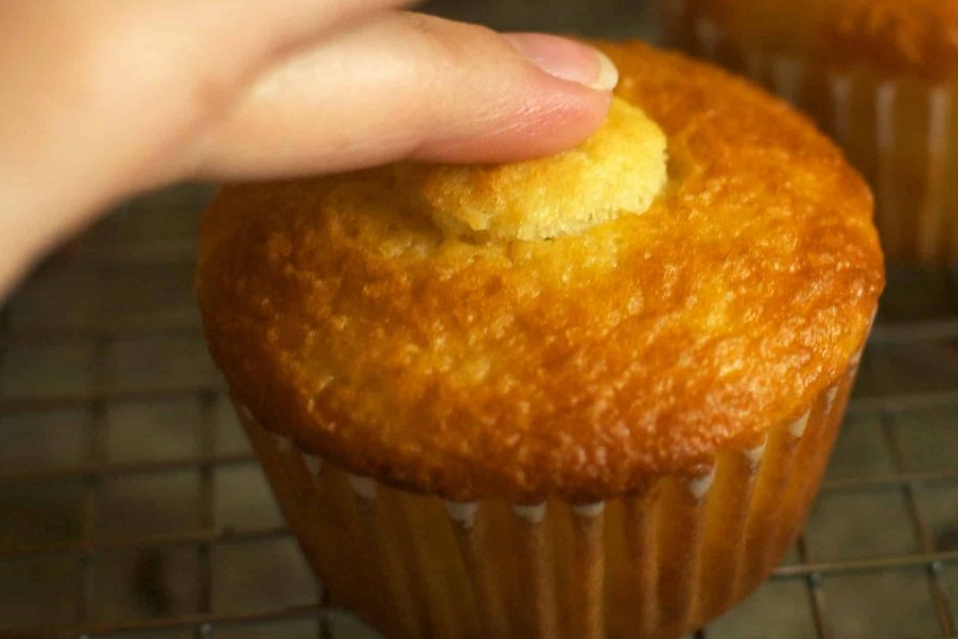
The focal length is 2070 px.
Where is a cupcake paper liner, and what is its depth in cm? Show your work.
Position in the image: (555, 551)
Opposite edges: (311, 564), (798, 529)
Span in the image = sqrt((798 - 311)^2 + (564 - 529)^2) = 488 px
Actual span ≈ 5.2 cm
Distance from the camera = focal length * actual span / span in the image = 2070 * 5.2 / 488 = 22.1 cm
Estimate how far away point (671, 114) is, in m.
0.234
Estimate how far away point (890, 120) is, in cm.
27.6
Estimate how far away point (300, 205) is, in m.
0.224
